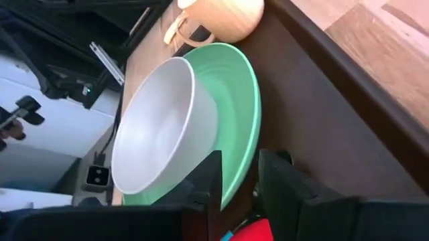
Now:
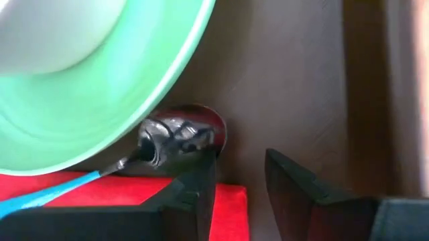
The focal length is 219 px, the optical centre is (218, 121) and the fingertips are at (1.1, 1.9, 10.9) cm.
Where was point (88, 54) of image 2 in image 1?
[210, 149]
